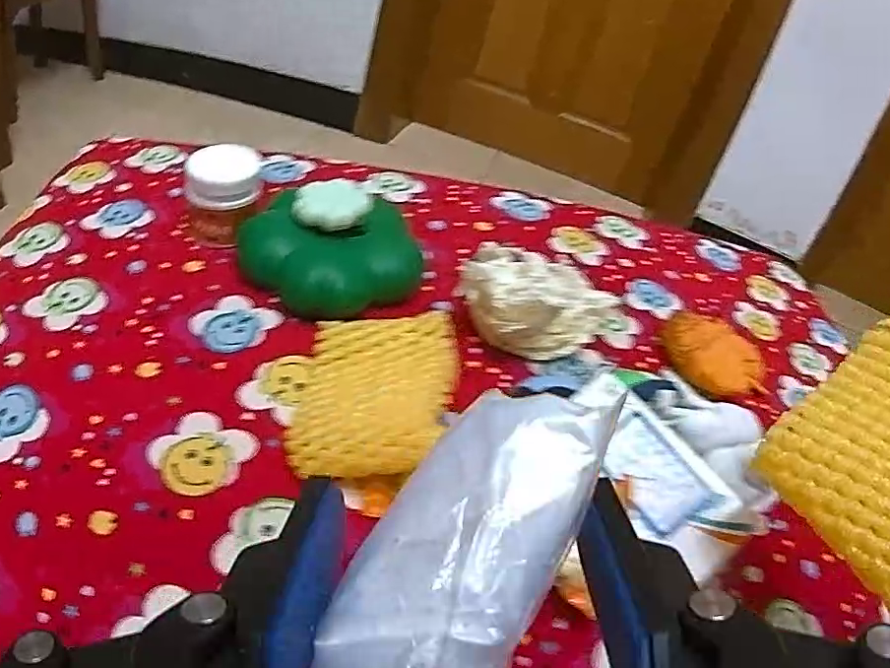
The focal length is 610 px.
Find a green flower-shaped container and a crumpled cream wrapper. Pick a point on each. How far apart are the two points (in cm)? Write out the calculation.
Green flower-shaped container: at (327, 257), depth ≈ 27.8 cm
Crumpled cream wrapper: at (534, 301), depth ≈ 25.9 cm
Offset across the image ≈ 9.7 cm
Depth offset = 27.8 - 25.9 = 1.9 cm
Total distance = sqrt(offset across the image^2 + depth offset^2) = sqrt(9.7^2 + 1.9^2) = 9.9 cm
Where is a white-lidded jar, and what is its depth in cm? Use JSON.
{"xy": [221, 183], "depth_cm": 27.7}
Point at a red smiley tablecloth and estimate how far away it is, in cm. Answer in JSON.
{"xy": [12, 474], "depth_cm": 17.4}
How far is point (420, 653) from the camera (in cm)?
8.1
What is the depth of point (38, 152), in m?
1.276
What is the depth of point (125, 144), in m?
0.357
